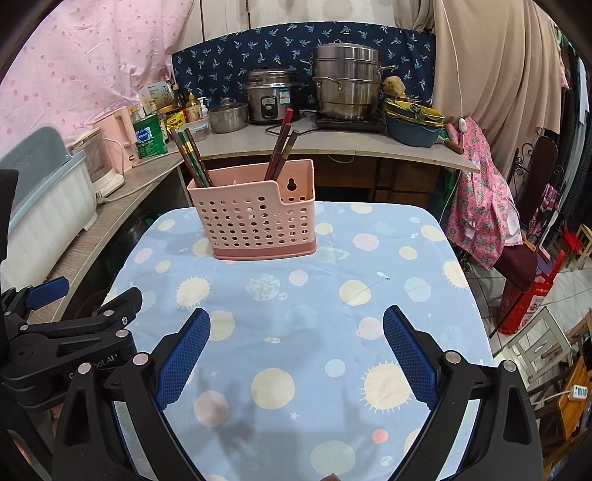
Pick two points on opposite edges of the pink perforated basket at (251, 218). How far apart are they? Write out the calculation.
Real size ≈ 15.7 cm
Edge pixels: (249, 165), (258, 259)
Size in the image = √((258 − 249)² + (259 − 165)²) = 94 px
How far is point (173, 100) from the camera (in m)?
0.989
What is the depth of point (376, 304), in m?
0.309
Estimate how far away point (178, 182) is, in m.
0.739
